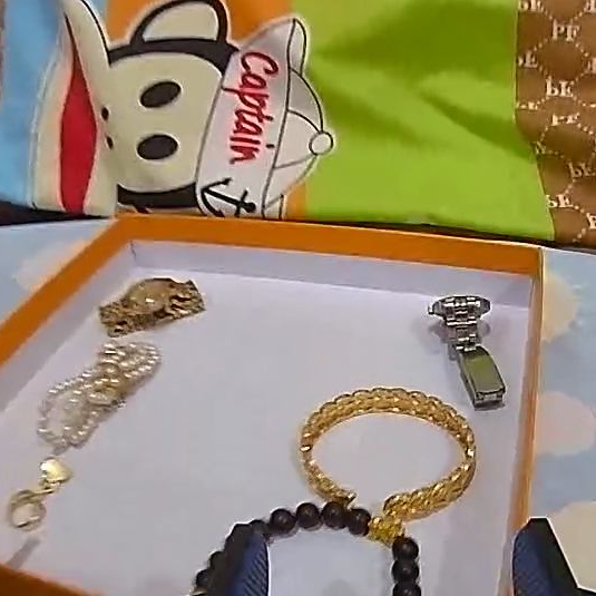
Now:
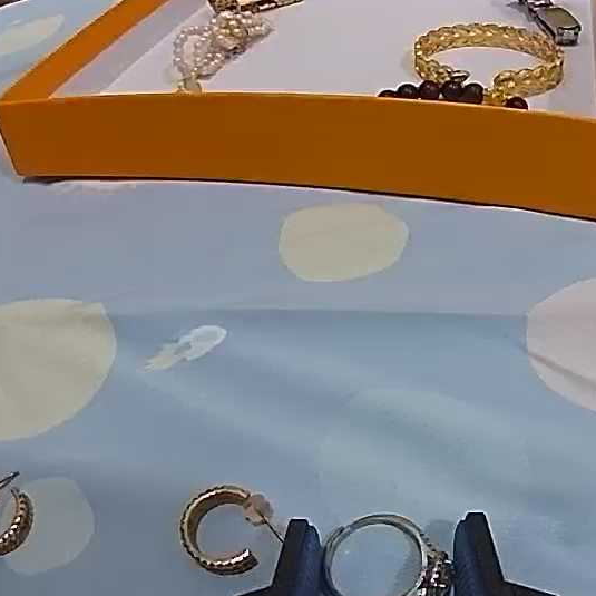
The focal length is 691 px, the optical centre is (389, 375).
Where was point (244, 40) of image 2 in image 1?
[123, 390]
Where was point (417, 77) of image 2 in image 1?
[303, 474]
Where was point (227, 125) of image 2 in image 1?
out of view
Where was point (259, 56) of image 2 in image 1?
[142, 404]
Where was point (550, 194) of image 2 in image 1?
out of view
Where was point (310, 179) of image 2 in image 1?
out of view
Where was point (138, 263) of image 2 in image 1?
out of view
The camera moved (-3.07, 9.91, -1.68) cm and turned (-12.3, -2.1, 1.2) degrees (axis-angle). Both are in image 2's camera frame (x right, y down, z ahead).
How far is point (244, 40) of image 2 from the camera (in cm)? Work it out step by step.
Match in image 1: (123, 390)
Lens distortion: too large to triangulate
Depth ≈ 27.9 cm
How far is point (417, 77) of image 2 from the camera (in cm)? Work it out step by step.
Match in image 1: (303, 474)
Lens distortion: too large to triangulate
Depth ≈ 24.9 cm
